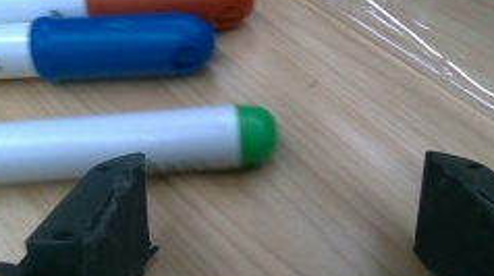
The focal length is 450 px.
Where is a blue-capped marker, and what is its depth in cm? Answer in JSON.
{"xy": [119, 46], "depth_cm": 12.1}
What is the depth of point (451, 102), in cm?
12.7
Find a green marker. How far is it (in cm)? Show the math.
Pixel: (46, 152)
Edges: (39, 119), (43, 182)
Size in pixels = sqrt((43 - 39)**2 + (182 - 119)**2) = 63 px
Real size ~ 1.5 cm
Depth = focal length * real size / size in pixels = 450 * 1.5 / 63 = 10.7 cm
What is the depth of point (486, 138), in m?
0.121
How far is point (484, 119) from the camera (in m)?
0.124
